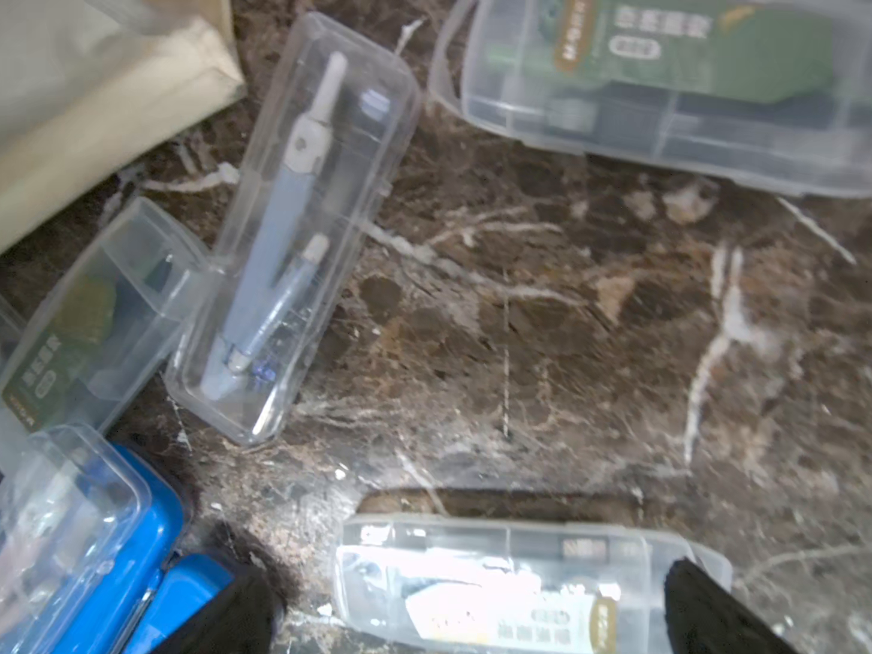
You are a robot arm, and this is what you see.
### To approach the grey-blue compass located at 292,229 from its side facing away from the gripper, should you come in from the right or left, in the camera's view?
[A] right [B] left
B

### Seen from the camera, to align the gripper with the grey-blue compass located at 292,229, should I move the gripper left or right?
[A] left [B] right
A

